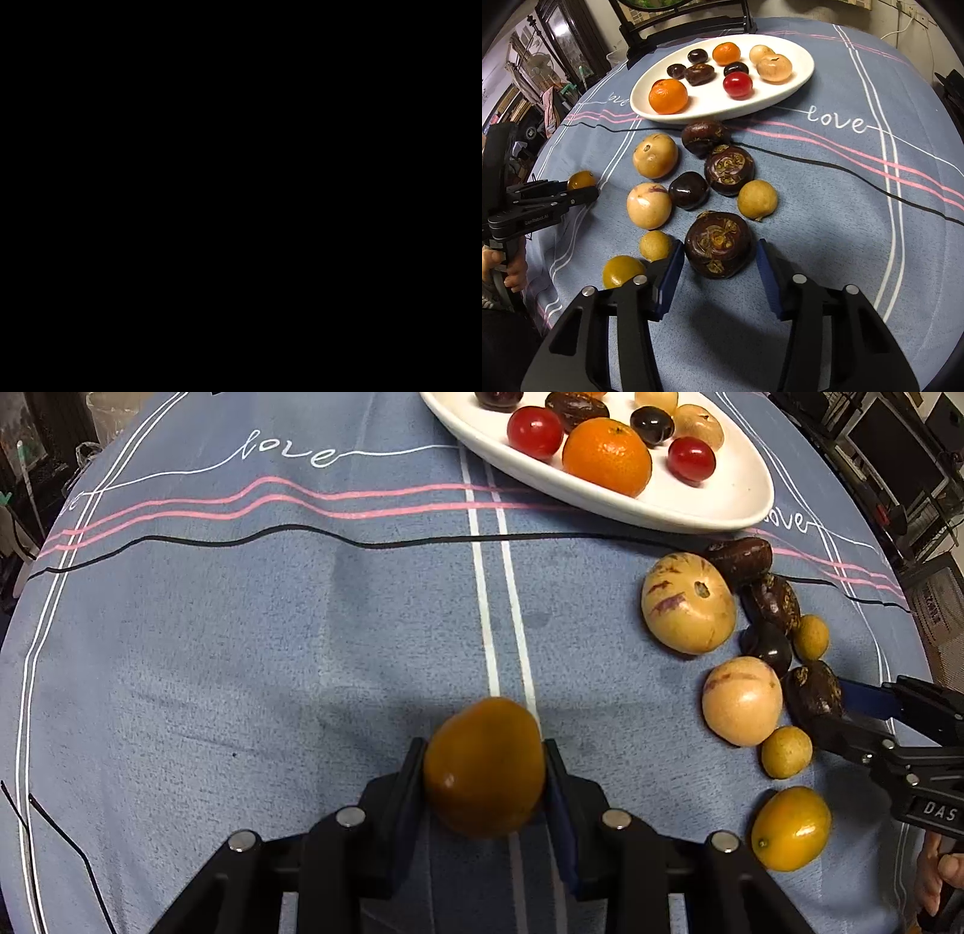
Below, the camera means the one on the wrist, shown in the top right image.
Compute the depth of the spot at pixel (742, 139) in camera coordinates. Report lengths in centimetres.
That's 16.8 centimetres.
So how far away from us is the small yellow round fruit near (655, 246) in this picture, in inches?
Looks like 4.9 inches.
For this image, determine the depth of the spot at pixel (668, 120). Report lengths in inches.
The depth is 6.3 inches.
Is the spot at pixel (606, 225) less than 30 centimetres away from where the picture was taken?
yes
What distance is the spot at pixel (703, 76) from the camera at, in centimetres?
21.0 centimetres.
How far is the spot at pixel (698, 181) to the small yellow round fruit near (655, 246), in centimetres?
Somewhere around 5.9 centimetres.
